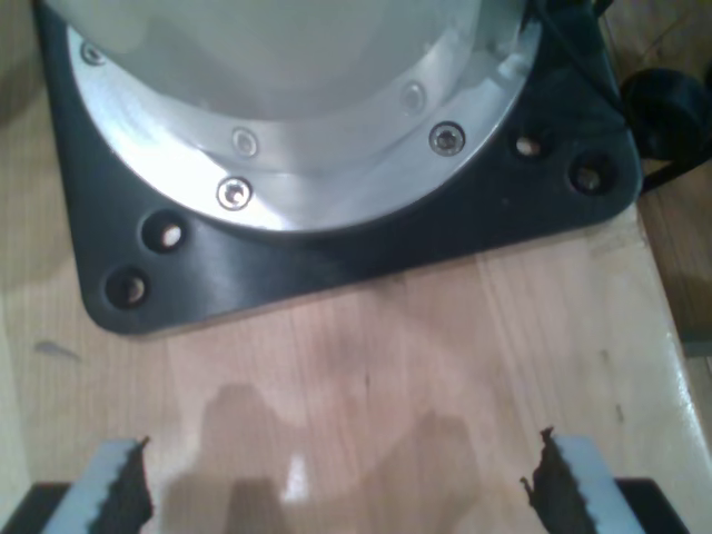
need distance the black base plate at (333, 256) to pixel (43, 116)
Reply in plain English.
Answer: A straight line from the black base plate at (333, 256) to pixel (43, 116) would be 9.3 cm long.
i need the depth for pixel (373, 315)
Reply in plain English.
Answer: Measured from the camera, pixel (373, 315) is 17.5 cm away.
Range to the black base plate at (333, 256)? Reply in plain English.
Answer: Relative to the camera, the black base plate at (333, 256) sits at a depth of 17.4 cm.
What's the length of the vector from pixel (354, 295) to pixel (373, 315)? Reply in plain English.
Answer: The straight-line distance between pixel (354, 295) and pixel (373, 315) is 0.7 cm.
Find the distance between pixel (354, 295) and the camera. Reply in plain English.
Answer: Seen from the camera, pixel (354, 295) lies at a depth of 17.6 cm.
Please give distance of pixel (36, 342) from pixel (211, 497). Reply in plain English.
Answer: The straight-line distance between pixel (36, 342) and pixel (211, 497) is 6.3 cm.
Give an estimate of the distance between pixel (17, 437) and pixel (471, 342). Reply in plain English.
Answer: The estimated distance from pixel (471, 342) to pixel (17, 437) is 12.1 cm.
What's the z-distance of pixel (43, 116) from the camera? Reply in plain English.
Answer: In camera coordinates, pixel (43, 116) has a depth of 19.2 cm.
